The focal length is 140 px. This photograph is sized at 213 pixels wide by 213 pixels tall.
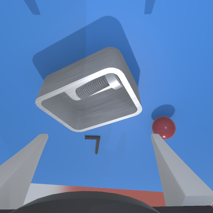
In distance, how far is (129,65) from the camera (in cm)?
17.4

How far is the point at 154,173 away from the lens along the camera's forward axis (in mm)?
526

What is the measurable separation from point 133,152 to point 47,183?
41.6 centimetres

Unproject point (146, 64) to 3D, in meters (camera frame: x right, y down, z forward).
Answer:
(0.049, -0.051, 0.172)

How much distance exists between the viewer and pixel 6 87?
203mm

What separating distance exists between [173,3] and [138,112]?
4.60 inches

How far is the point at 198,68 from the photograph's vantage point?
0.573 feet

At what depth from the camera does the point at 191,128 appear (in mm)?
286

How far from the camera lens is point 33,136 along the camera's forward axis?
0.998ft

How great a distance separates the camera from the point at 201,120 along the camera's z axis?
10.44 inches

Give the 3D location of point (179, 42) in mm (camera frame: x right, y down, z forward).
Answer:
(79, -69, 150)

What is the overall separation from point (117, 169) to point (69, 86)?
0.41 m

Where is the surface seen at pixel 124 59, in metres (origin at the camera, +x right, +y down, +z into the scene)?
(0.022, -0.055, 0.167)

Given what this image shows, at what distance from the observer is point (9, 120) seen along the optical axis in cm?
26.1

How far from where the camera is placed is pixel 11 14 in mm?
135
